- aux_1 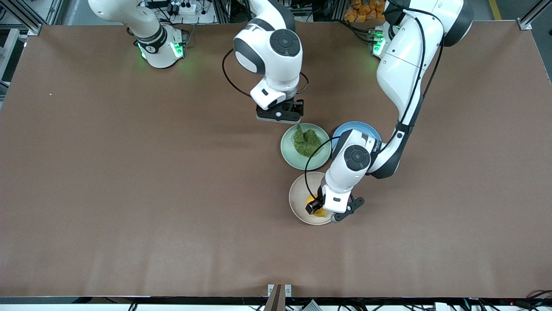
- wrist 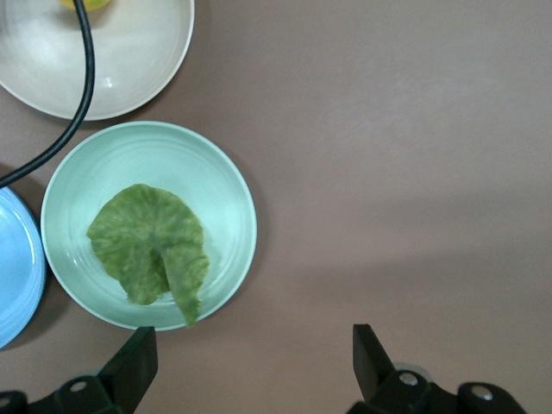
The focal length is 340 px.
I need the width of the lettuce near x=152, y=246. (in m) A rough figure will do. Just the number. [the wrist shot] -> 0.13
